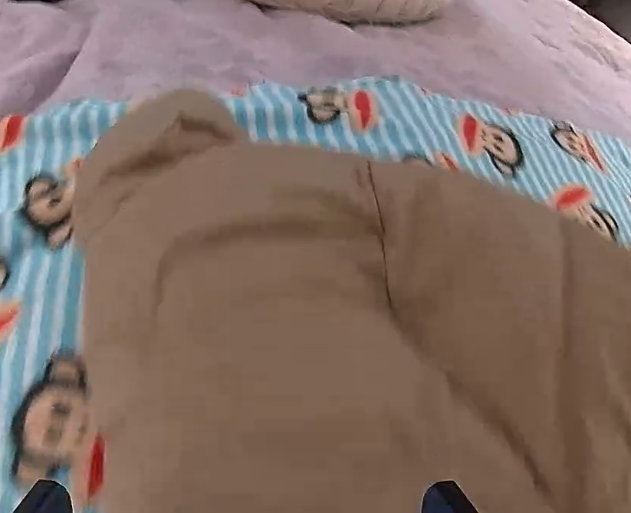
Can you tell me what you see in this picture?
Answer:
A plain brown piece of cloth lies on a blue and white striped fabric printed with monkeys, with a pale purple cover behind it.
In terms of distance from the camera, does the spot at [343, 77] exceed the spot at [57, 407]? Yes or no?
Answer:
Yes
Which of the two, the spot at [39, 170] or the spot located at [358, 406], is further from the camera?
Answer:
The spot at [39, 170]
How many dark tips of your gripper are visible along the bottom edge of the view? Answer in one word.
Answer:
Two
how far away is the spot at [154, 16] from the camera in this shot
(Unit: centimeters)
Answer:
Around 51.4 centimeters
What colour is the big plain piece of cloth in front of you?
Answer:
Brown
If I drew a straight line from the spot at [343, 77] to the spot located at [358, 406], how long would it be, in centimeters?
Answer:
Around 39.1 centimeters
